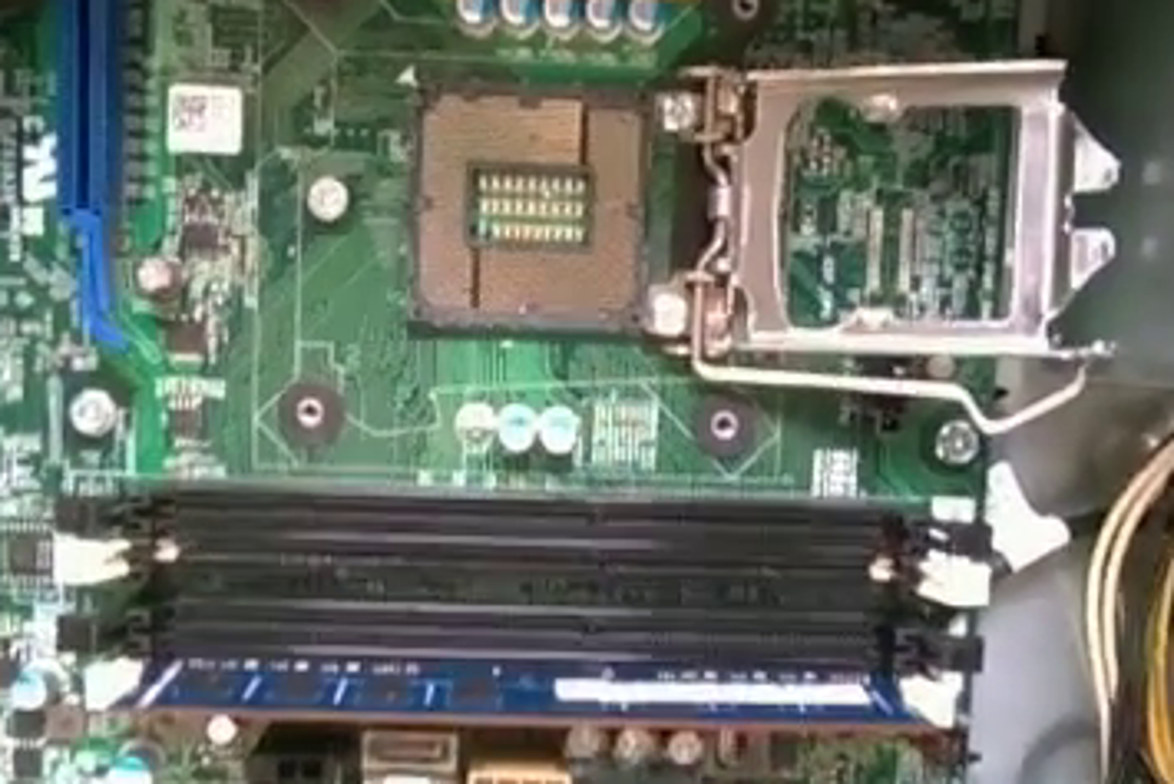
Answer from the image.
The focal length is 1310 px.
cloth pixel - not visible
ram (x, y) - (530, 689)
